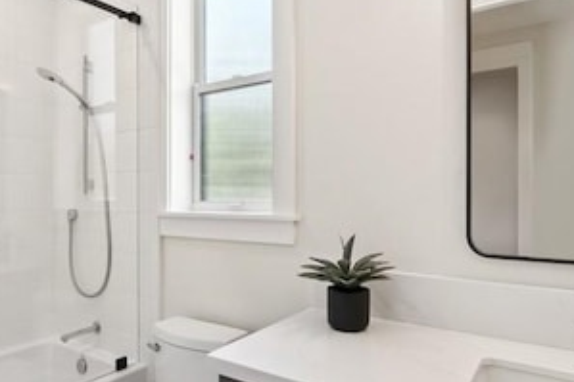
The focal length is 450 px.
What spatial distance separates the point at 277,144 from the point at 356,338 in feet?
2.37

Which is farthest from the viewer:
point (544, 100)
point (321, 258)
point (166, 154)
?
point (166, 154)

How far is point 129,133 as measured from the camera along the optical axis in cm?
206

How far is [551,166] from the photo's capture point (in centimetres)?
118

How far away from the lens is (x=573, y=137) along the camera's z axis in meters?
1.16

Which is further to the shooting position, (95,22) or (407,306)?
(95,22)

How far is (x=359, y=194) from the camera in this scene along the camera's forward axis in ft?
4.76

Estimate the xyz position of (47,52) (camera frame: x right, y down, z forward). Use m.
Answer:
(-1.11, -0.63, 1.99)

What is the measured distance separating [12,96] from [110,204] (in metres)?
0.64

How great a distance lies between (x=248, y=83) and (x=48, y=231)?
3.78 ft

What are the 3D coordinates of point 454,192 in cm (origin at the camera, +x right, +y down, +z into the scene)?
(47, 1, 131)

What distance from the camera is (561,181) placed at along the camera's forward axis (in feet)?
3.85

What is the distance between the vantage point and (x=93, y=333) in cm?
205

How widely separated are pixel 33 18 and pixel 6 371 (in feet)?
4.98

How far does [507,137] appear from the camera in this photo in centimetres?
123

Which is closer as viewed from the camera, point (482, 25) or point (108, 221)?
point (482, 25)

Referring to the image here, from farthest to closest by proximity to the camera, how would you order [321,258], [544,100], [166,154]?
1. [166,154]
2. [321,258]
3. [544,100]

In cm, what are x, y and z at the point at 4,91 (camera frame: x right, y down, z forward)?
(-127, -44, 193)

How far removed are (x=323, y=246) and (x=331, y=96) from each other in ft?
1.66

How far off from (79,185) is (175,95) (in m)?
0.65

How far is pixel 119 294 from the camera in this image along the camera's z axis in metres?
2.04

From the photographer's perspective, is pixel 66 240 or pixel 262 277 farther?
pixel 66 240

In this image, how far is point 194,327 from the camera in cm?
166
